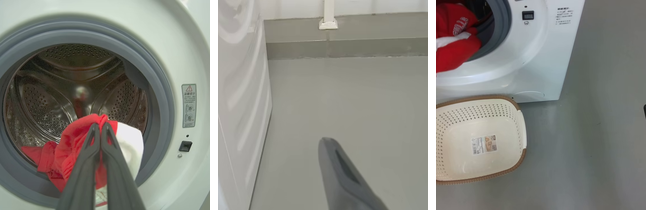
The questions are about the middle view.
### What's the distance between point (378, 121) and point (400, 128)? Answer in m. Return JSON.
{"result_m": 0.055}

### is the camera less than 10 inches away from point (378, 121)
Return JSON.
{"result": false}

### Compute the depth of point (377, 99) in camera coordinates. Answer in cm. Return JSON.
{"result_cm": 84.0}

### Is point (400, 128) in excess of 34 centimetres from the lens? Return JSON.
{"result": true}

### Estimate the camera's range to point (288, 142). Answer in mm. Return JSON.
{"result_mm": 688}

